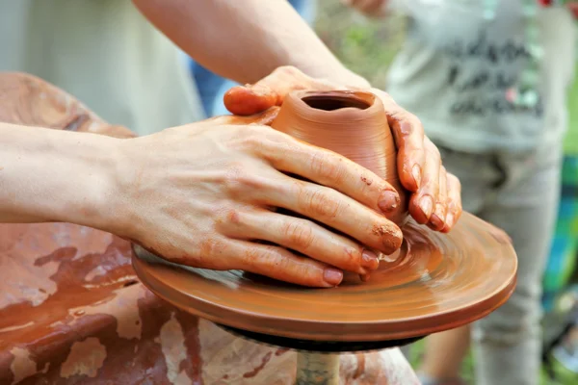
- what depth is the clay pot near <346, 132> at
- 690 mm
